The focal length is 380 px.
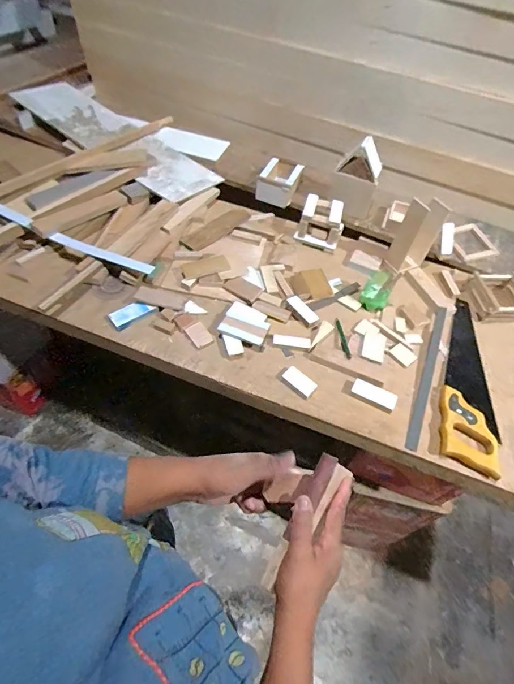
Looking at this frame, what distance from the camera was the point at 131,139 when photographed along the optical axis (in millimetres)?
1084

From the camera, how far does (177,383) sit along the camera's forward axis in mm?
1613

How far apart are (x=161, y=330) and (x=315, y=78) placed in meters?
0.803

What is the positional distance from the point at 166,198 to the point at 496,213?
0.888 metres

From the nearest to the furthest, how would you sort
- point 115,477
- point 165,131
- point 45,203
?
1. point 115,477
2. point 45,203
3. point 165,131

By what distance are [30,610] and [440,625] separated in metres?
1.429

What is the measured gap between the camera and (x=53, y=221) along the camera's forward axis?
82.8 centimetres

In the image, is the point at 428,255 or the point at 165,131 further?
the point at 165,131

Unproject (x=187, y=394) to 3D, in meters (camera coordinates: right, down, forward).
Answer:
(-0.302, 0.231, 1.637)

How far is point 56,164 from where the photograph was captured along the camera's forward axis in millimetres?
892

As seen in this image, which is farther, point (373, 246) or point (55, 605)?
point (373, 246)

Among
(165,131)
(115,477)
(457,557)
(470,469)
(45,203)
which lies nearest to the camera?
(115,477)

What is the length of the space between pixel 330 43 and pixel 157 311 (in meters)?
0.785

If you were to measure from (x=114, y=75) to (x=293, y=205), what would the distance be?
77.2 centimetres

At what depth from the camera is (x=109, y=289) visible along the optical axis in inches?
32.20

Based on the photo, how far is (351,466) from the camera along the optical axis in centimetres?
84.4

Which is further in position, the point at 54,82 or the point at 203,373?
the point at 54,82

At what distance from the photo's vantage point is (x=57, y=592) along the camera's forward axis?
0.250 metres

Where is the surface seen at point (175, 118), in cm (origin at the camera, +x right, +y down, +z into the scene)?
(-25.1, -68.9, 115.9)

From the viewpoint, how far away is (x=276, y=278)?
860 mm

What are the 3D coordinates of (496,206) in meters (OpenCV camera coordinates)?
(0.646, -0.366, 1.013)

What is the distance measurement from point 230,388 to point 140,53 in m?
1.079

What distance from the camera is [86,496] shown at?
1.309ft
